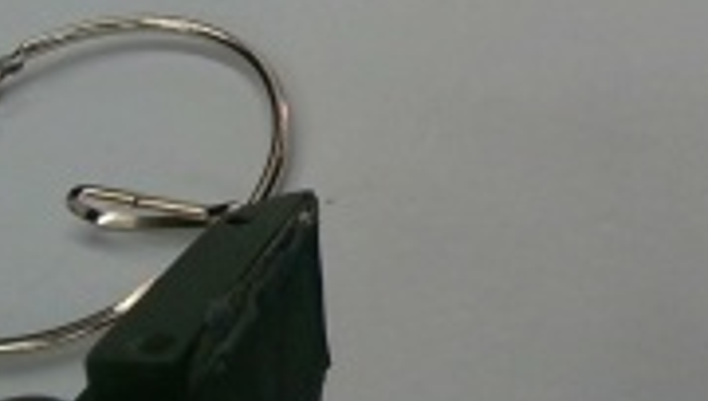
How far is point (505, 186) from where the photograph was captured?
171 millimetres

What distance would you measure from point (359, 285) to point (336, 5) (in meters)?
0.08

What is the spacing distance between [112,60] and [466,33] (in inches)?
3.37

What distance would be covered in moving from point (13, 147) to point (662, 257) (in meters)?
0.14

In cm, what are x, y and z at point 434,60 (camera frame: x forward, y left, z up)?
(19.6, -1.9, 3.2)

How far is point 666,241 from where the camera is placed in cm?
15.4

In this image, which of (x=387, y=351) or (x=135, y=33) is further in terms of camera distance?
(x=135, y=33)

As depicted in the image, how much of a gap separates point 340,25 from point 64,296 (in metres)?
0.09

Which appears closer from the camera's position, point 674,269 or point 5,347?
point 674,269

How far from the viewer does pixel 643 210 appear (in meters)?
0.16

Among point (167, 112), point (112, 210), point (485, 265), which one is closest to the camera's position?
point (485, 265)

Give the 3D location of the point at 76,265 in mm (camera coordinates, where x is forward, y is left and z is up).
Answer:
(185, 54, -13)

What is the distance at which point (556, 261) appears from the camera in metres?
0.16

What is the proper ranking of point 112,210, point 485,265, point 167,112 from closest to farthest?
point 485,265 → point 112,210 → point 167,112

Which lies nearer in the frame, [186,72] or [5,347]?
[5,347]

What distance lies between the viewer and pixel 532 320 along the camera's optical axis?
15.2 centimetres

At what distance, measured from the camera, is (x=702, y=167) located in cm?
16.2

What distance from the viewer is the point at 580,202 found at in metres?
0.16

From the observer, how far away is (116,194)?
18.7cm

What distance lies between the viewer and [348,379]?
0.509 ft

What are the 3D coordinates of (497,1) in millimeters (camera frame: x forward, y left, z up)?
(203, -35, 48)

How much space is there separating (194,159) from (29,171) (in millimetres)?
37

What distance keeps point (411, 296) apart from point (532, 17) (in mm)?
77
